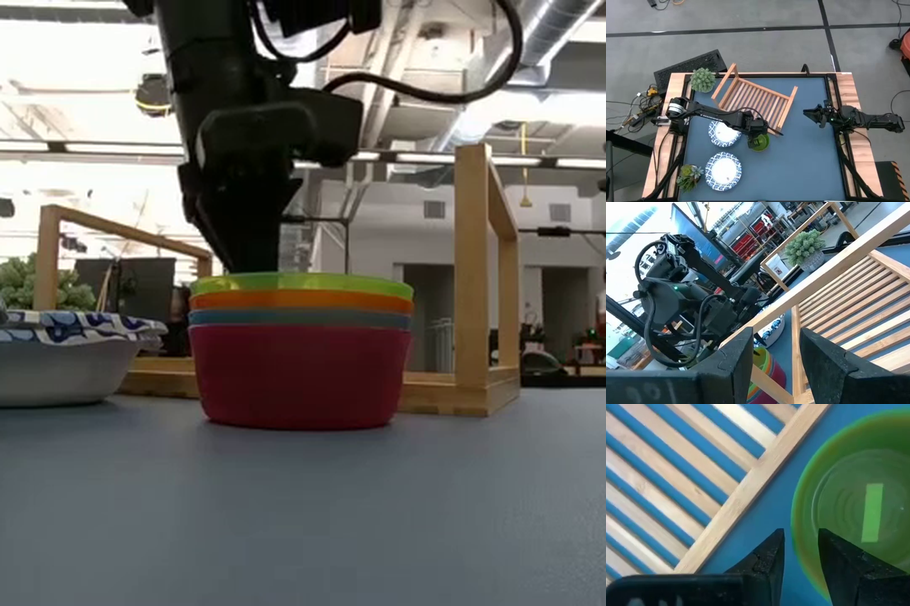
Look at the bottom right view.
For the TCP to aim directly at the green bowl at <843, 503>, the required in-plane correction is 3.5 centimeters right and 0.7 centimeters up.
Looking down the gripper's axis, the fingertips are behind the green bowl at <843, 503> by 3.9 centimeters.
